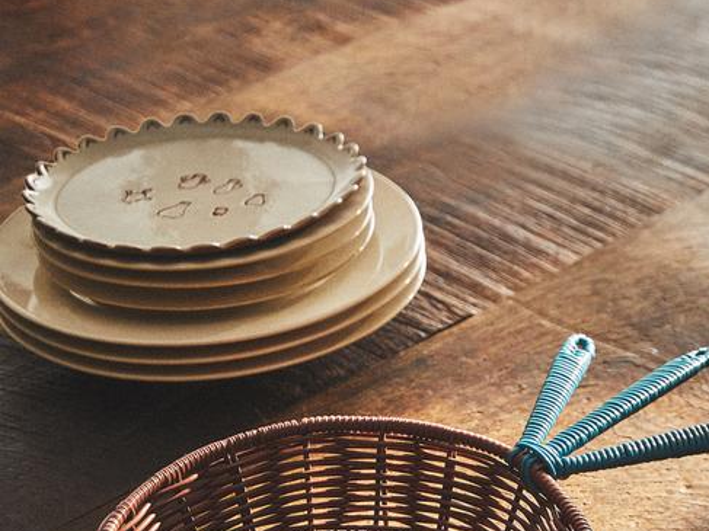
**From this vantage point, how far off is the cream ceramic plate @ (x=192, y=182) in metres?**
1.34m

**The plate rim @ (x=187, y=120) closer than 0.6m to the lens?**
No

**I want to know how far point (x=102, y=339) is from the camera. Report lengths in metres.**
1.25m

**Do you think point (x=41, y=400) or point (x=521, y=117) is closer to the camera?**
Point (x=41, y=400)

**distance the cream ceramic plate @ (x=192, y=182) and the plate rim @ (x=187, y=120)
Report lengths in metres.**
0.08m

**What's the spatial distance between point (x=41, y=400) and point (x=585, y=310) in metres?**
0.33m

